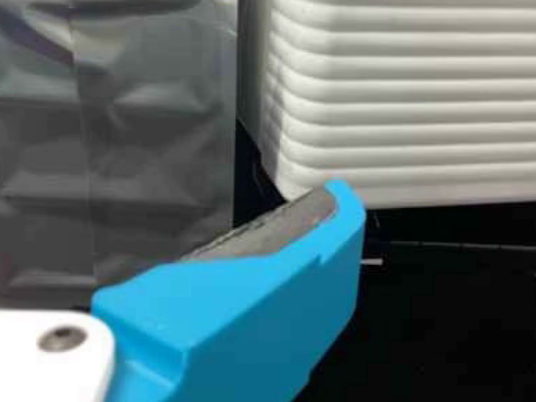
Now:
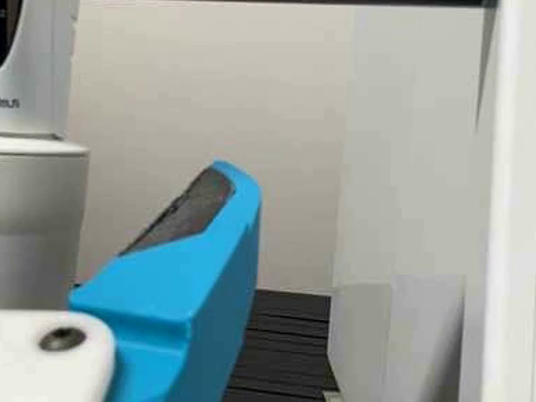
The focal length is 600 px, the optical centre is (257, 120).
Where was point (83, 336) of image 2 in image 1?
on the gripper
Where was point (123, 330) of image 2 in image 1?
on the gripper
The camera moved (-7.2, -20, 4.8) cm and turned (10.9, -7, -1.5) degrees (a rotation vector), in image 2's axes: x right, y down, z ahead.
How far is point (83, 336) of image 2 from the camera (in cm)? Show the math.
In image 1: it moves with the camera, so can't triangulate
Estimated depth: about 6.7 cm
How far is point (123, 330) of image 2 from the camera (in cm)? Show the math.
In image 1: it moves with the camera, so can't triangulate
Estimated depth: about 7.3 cm
